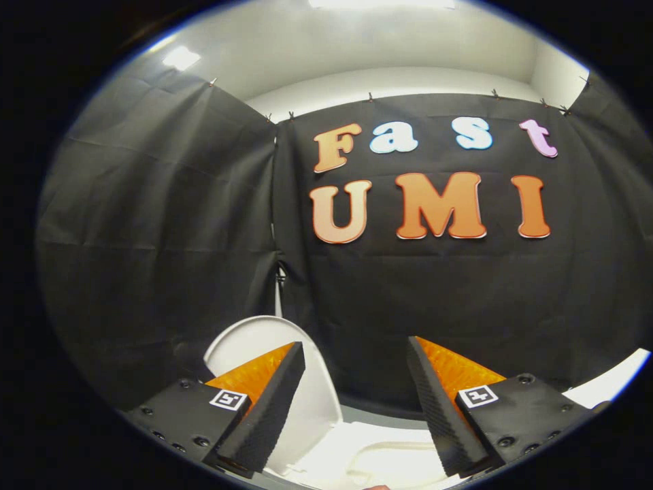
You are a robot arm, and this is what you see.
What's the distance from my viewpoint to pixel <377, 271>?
about 98.0 centimetres
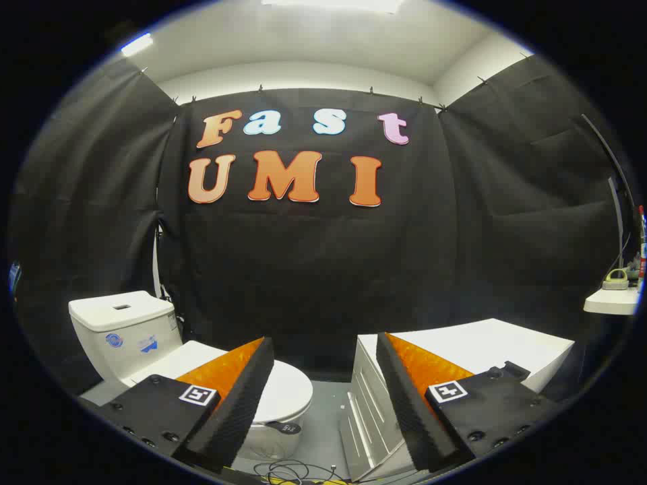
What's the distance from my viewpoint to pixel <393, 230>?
about 111.2 centimetres
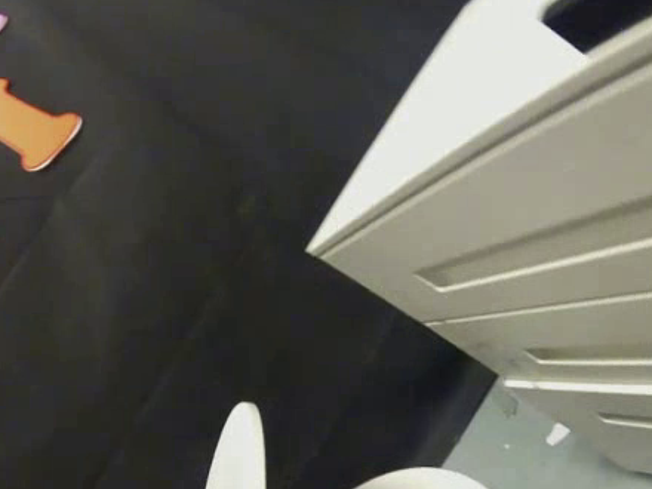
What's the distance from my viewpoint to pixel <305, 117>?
about 105.3 centimetres
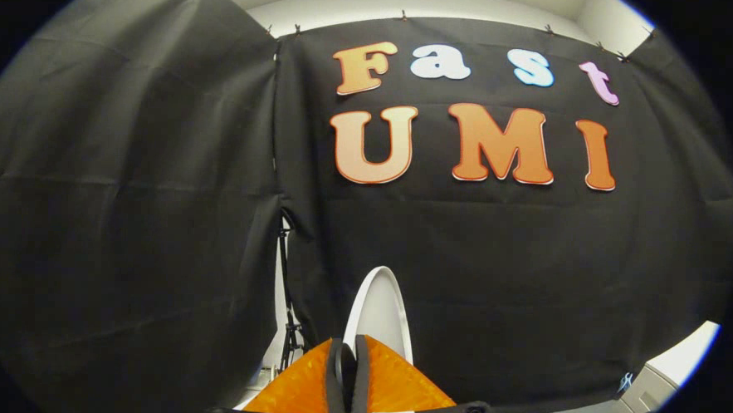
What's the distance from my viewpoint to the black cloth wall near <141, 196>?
about 50.5 centimetres
